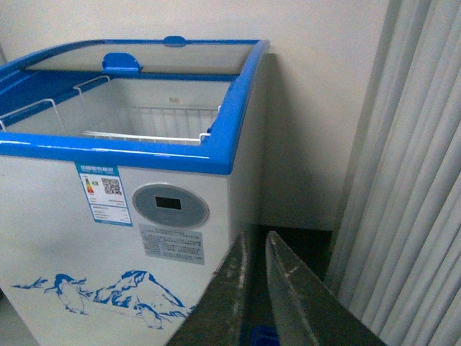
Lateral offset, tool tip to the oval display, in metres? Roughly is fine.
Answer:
0.09 to the left
